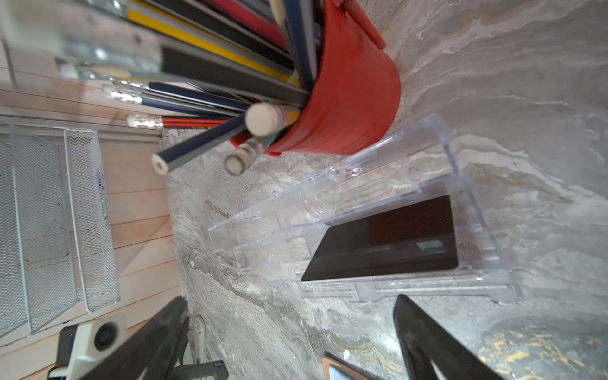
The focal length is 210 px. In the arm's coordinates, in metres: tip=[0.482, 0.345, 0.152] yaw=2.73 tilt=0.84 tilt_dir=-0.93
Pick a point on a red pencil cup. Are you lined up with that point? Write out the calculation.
Red pencil cup: pixel (347, 116)
Where the gripper would land if it went straight down: (390, 236)
Error right in the picture ≈ -0.003 m
Error up in the picture ≈ 0.086 m
Picture right, in the arm's axes = (cos(yaw), sin(yaw)) = (cos(2.73), sin(2.73)) = (-0.916, 0.400)
Picture up, in the arm's axes = (-sin(yaw), cos(yaw)) = (-0.400, -0.916)
Move = error right × picture right + error up × picture up = -0.003 × (-0.916, 0.400) + 0.086 × (-0.400, -0.916) = (-0.032, -0.080) m
Target = tip + move = (0.482, 0.345) + (-0.032, -0.080) = (0.450, 0.265) m
Distance to move = √((-0.032)² + (-0.080)²) = 0.086 m
Lined up (within 0.02 m)? 0.086 ≥ 0.02, so no
